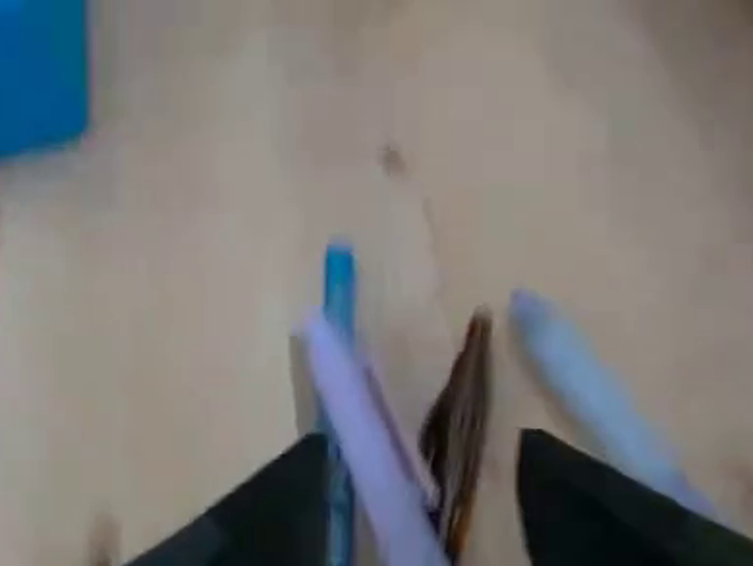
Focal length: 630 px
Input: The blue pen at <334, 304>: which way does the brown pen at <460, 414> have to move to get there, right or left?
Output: left
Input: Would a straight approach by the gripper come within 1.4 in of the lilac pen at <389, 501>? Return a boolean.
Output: true
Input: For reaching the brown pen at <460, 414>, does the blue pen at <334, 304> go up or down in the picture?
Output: down
